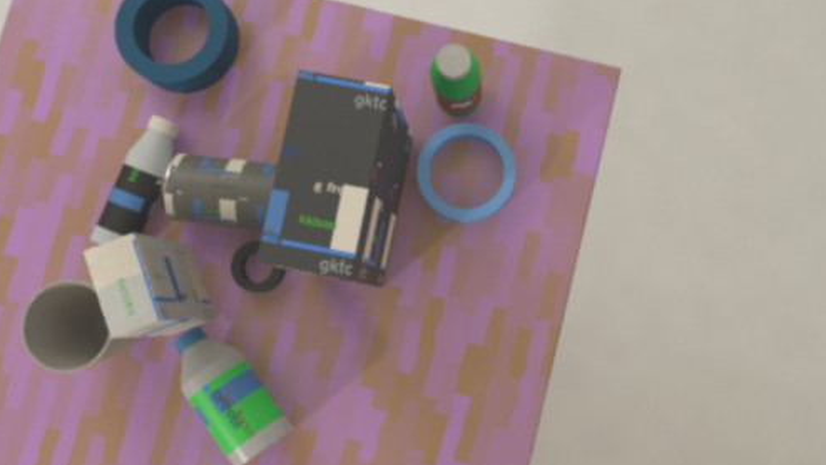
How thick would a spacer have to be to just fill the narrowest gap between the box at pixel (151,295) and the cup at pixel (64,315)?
~0.6cm
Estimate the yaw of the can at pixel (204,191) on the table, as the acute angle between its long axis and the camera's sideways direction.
~7°
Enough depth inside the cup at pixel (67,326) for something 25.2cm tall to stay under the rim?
No
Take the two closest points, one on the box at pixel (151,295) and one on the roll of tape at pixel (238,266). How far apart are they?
~3.3cm
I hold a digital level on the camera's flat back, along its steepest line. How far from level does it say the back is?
~7°
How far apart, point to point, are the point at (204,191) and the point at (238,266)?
~8.6cm
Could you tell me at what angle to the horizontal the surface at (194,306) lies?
~90°
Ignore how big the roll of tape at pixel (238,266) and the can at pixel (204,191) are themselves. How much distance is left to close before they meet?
~1.2cm
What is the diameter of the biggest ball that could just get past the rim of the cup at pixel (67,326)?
~7.6cm
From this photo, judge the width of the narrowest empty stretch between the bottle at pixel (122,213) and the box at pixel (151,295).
~1.2cm
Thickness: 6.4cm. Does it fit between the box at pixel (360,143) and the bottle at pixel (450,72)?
No
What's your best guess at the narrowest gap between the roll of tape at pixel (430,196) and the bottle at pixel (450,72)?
~1.1cm
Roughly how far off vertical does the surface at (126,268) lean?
~90°
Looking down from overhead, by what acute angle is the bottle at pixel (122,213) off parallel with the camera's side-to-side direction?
~68°
